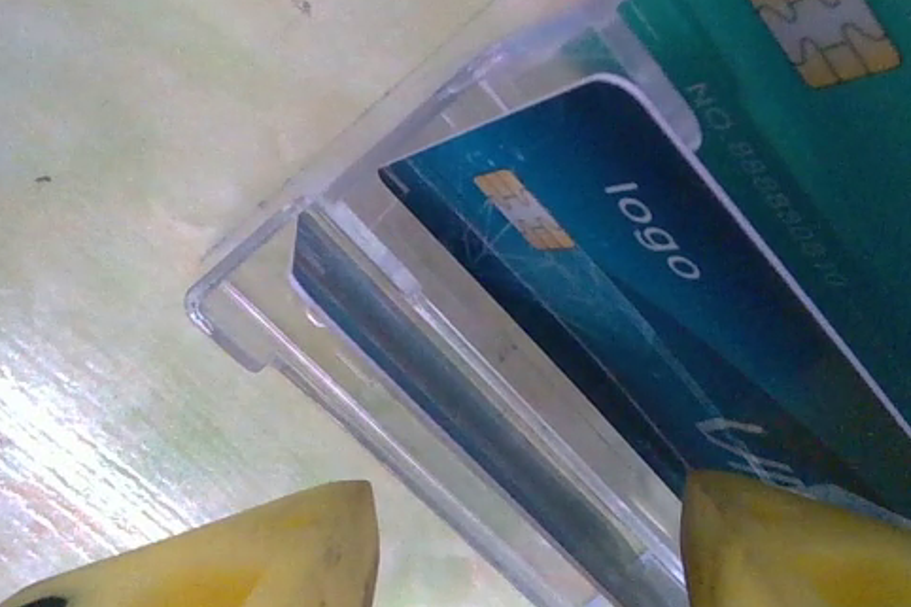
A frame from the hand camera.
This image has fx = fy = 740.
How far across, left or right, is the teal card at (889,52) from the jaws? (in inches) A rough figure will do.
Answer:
1 inch to the right
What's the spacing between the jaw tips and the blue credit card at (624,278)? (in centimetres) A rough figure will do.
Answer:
Around 4 centimetres
